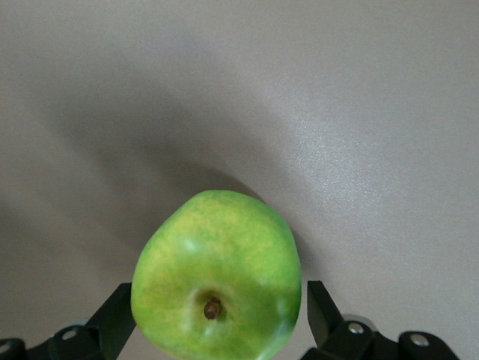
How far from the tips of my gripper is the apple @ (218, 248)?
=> 56 mm
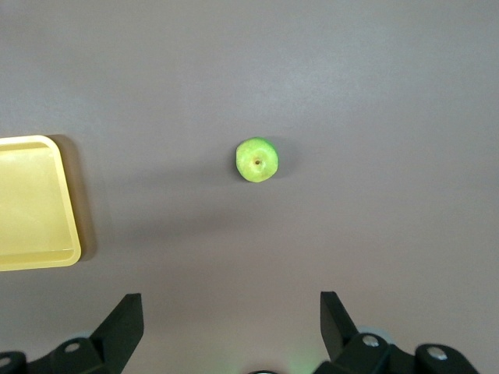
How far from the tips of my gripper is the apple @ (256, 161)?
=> 368 mm
